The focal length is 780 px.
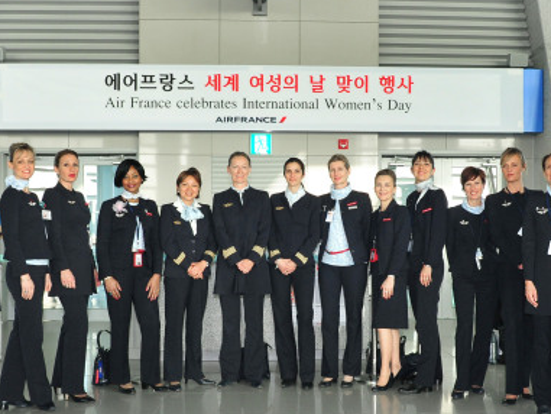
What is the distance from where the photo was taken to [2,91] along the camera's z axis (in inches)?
367

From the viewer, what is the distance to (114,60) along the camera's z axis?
989 cm

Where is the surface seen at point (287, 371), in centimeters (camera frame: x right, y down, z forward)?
(8, 119, 566)

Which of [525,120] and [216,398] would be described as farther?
[525,120]

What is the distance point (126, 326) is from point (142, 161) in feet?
13.9

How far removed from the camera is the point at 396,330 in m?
5.44

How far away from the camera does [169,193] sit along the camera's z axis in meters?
9.51

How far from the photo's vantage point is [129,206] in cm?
547

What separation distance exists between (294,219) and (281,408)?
142cm

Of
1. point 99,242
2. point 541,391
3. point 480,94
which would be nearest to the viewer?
point 541,391

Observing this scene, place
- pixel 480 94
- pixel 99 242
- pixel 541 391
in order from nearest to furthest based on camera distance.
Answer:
pixel 541 391, pixel 99 242, pixel 480 94

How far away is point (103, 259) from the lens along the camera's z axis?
5.44 meters

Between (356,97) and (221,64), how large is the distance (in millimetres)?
1684

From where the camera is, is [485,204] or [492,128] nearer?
[485,204]

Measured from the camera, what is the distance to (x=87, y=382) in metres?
5.87

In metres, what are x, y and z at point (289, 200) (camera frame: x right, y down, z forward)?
(0.11, -0.05, 5.68)

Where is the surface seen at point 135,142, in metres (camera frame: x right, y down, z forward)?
(-1.70, -0.78, 9.65)

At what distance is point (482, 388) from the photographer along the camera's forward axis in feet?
17.5

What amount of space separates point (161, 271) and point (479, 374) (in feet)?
7.68

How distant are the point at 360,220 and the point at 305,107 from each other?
12.9ft

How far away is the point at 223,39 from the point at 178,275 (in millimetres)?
4825

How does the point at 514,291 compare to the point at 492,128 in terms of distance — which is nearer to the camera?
the point at 514,291

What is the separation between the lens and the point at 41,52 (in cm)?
989
